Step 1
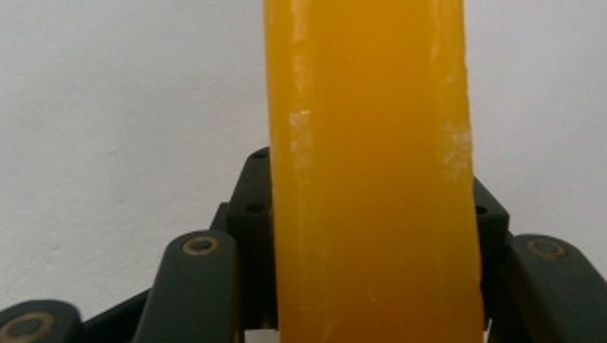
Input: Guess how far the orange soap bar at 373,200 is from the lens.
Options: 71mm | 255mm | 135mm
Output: 71mm
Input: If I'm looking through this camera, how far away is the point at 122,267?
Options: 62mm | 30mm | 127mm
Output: 127mm
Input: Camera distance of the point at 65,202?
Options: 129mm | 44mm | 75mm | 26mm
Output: 129mm
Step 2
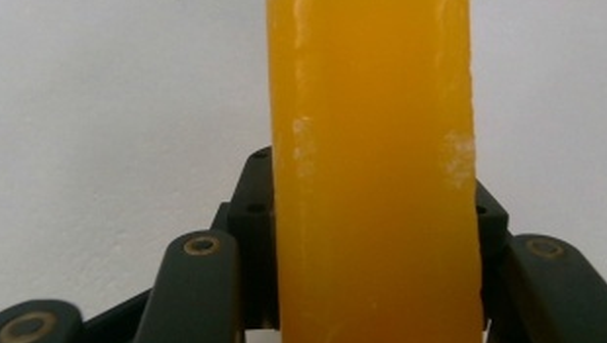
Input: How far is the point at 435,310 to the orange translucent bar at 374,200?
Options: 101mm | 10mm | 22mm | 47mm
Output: 22mm
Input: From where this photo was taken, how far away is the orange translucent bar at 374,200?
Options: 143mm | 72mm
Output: 72mm
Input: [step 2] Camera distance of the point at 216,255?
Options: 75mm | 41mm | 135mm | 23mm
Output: 75mm
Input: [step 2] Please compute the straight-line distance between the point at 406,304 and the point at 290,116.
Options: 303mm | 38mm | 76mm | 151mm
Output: 38mm
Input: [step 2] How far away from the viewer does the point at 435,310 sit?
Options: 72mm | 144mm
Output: 72mm
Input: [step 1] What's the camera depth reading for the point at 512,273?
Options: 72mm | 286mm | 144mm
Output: 72mm
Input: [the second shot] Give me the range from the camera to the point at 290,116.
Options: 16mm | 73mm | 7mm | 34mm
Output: 73mm
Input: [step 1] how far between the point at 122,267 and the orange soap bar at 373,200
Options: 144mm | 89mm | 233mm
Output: 89mm
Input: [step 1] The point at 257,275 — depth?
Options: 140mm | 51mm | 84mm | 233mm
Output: 84mm
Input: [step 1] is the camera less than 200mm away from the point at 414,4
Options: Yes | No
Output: Yes
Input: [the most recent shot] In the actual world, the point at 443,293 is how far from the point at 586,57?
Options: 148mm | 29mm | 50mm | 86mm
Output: 148mm
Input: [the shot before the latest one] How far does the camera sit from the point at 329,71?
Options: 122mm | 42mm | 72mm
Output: 72mm
